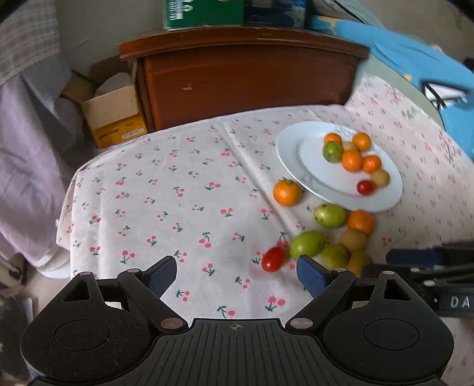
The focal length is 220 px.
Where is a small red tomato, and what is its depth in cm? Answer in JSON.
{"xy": [274, 257], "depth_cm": 19.2}
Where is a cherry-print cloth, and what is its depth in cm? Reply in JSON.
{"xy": [186, 192], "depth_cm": 26.1}
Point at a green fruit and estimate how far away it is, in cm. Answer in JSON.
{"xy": [310, 243], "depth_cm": 19.2}
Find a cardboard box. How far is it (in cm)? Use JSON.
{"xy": [211, 16], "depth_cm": 22.9}
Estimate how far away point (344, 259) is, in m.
0.184
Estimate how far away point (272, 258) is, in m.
0.191
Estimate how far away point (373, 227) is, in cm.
20.8
